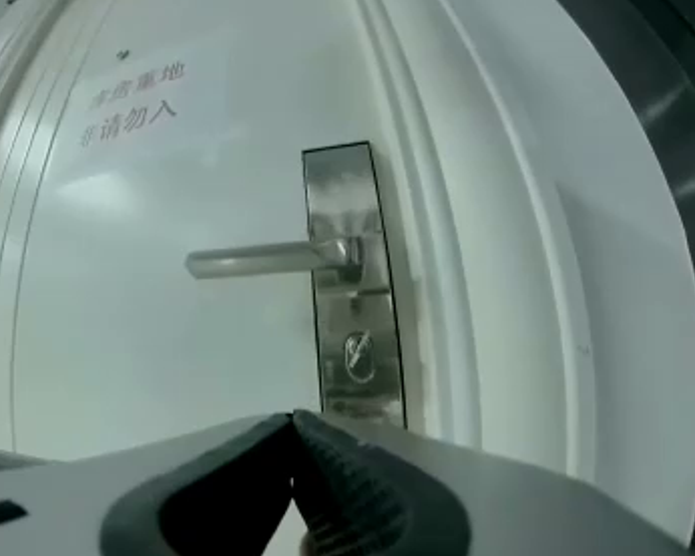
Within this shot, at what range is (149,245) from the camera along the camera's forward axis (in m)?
0.283

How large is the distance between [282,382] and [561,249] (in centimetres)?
24.2

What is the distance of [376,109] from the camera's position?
30.4 cm

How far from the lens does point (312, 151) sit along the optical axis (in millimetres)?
294

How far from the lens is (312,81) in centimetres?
32.0

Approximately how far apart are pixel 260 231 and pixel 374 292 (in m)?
0.123

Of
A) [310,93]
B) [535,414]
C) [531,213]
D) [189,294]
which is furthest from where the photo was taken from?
[310,93]

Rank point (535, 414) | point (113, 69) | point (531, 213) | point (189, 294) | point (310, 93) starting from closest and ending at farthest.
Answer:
point (535, 414) < point (531, 213) < point (189, 294) < point (310, 93) < point (113, 69)

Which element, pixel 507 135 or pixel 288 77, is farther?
pixel 288 77

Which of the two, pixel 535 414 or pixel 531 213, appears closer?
pixel 535 414

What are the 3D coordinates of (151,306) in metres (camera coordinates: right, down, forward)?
(-0.198, 0.030, 0.268)

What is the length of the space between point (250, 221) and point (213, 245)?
44 millimetres

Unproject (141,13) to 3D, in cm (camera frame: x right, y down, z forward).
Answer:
(-39.9, -55.3, 40.6)

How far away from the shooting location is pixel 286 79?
0.324m

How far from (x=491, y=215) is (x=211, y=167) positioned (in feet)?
0.916

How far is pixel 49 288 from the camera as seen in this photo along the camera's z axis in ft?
0.914

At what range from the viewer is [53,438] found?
236 mm

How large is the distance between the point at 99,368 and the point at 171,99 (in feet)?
1.176

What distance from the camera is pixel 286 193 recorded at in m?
0.288

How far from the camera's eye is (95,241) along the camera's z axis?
0.289 metres

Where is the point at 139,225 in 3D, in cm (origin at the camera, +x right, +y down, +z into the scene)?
(-23.3, -5.9, 29.0)

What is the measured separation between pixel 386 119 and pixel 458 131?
75 mm

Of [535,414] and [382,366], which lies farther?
[382,366]
